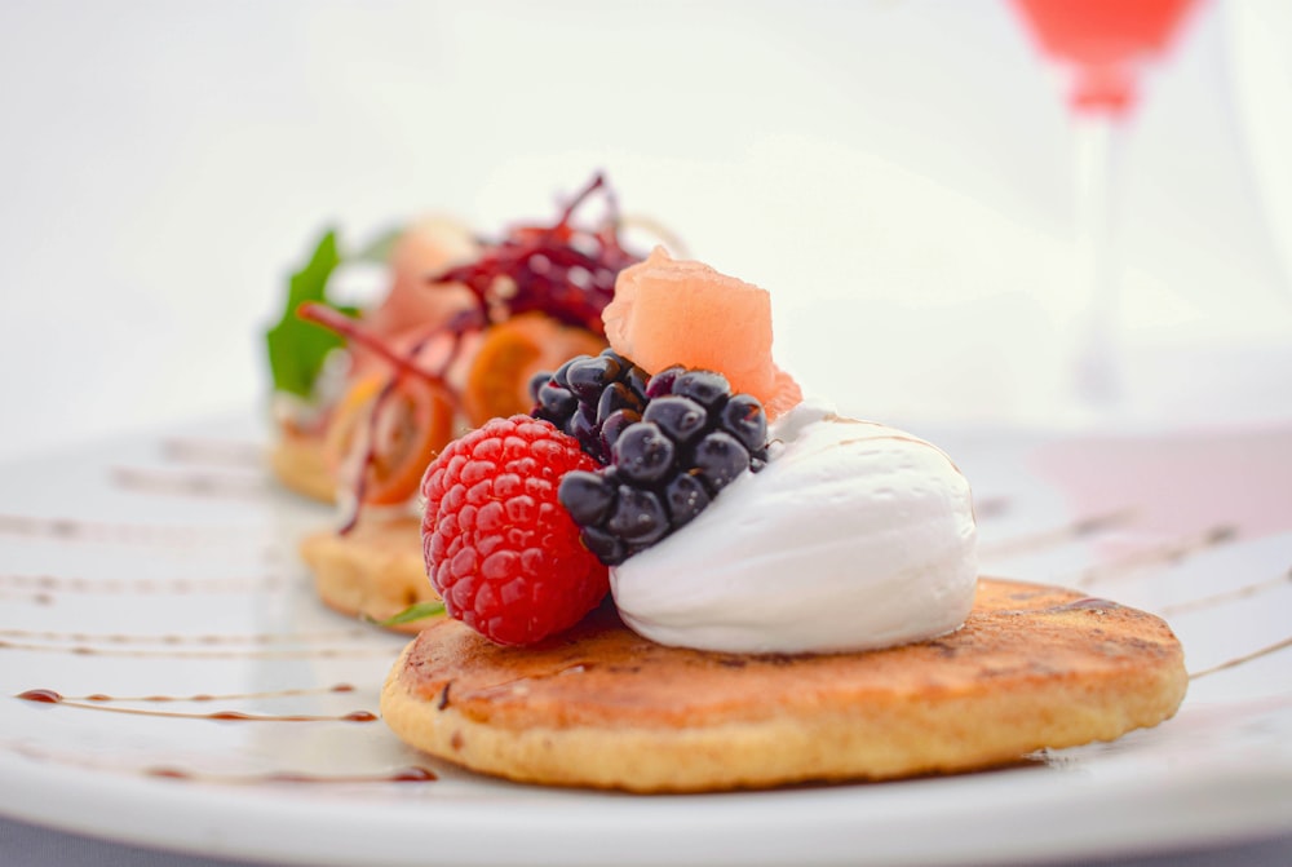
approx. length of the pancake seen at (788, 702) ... 3 inches
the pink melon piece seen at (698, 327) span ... 1 inch
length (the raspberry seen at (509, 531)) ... 1 inch
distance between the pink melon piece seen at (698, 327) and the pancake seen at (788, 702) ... 2 inches
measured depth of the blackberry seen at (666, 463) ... 9 inches
